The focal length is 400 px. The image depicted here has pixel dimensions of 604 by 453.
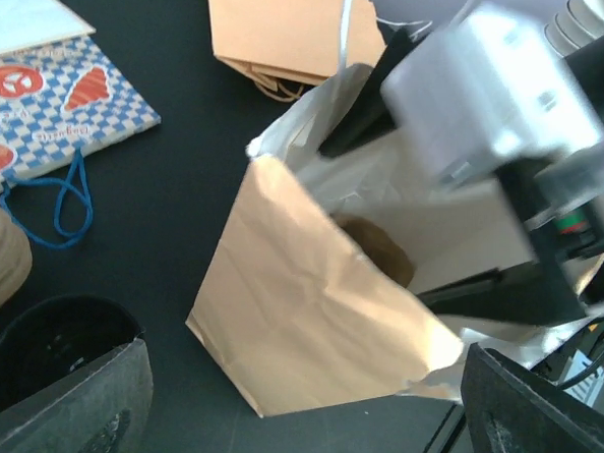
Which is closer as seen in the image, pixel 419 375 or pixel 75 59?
pixel 419 375

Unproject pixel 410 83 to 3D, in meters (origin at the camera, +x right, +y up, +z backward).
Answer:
(0.033, 0.043, -0.119)

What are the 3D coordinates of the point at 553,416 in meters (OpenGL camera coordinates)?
(0.039, -0.030, -0.061)

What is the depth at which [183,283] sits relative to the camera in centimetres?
39.9

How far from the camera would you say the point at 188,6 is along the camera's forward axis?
0.603m

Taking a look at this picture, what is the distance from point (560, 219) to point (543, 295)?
0.097 feet

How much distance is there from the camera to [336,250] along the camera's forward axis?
0.149 meters

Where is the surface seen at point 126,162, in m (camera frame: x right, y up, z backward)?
(-0.196, 0.072, -0.447)

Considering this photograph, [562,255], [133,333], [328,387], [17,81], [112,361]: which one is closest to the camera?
[112,361]

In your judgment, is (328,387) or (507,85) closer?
(507,85)

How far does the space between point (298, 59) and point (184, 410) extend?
1.466 feet

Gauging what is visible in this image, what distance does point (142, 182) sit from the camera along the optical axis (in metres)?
0.440

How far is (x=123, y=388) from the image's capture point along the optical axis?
8.3 centimetres

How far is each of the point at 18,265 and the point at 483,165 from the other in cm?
33.8

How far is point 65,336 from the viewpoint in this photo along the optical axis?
29.6 cm

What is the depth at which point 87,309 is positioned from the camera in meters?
0.281

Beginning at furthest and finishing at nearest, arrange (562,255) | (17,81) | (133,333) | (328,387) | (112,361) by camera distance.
(17,81) > (133,333) > (328,387) > (562,255) > (112,361)

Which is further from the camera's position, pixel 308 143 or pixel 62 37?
pixel 62 37

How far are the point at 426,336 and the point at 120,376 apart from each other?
0.104 m

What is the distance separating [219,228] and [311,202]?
0.302 meters

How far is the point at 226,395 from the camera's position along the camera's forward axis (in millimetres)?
360

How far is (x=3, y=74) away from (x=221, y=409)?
0.430 m

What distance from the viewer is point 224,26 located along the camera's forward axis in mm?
516
